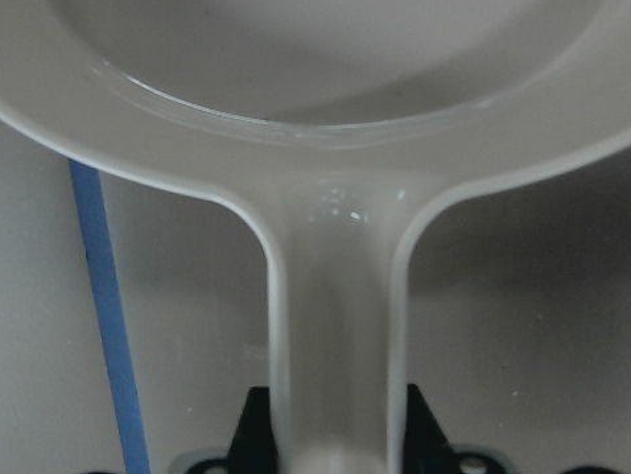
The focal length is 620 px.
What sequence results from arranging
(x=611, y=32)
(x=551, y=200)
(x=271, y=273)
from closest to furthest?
(x=271, y=273), (x=611, y=32), (x=551, y=200)

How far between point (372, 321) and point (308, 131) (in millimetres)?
70

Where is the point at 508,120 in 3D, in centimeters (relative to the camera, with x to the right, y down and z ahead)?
(5.1, -3.0, 16.6)

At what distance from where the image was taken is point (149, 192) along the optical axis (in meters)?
0.203

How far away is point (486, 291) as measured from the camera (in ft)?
0.671

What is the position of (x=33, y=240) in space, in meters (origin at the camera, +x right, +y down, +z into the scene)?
(-0.097, 0.001, 0.208)

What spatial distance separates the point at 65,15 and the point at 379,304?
12.1 cm

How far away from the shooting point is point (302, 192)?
14.5 centimetres

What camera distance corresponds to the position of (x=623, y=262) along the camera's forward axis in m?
0.200

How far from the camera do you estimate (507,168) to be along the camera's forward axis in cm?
13.8

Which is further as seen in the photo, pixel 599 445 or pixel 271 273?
pixel 599 445

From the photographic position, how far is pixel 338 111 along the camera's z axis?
0.612 ft

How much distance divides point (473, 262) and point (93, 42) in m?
0.135

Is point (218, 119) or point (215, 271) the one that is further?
point (215, 271)

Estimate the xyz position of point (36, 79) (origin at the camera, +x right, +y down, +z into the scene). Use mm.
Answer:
(-70, -39, 153)

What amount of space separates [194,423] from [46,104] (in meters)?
0.127

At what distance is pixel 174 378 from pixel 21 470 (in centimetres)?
7.7

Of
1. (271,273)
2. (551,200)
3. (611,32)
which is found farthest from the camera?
(551,200)

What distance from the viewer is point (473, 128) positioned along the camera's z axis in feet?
0.557

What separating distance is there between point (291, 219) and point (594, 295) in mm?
116

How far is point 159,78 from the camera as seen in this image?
0.184 meters

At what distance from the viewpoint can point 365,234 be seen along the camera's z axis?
143mm

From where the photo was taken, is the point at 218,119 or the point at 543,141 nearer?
the point at 543,141
